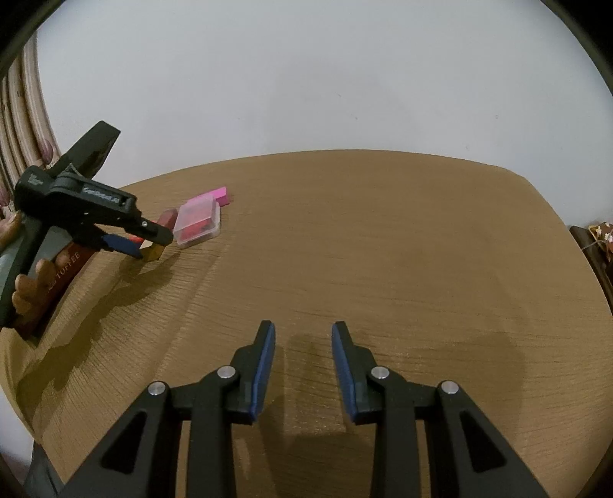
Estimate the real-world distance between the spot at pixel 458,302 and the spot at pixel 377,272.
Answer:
Roughly 68 mm.
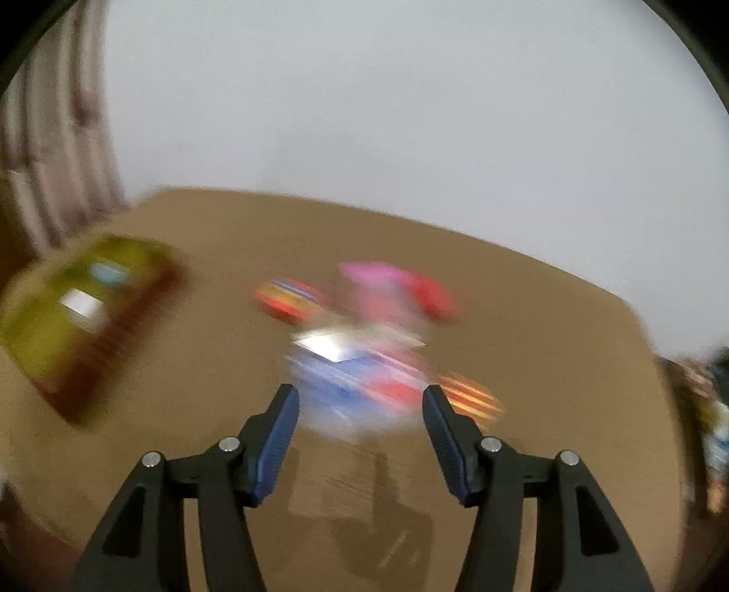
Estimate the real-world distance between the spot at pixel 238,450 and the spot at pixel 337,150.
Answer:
Roughly 479 mm.
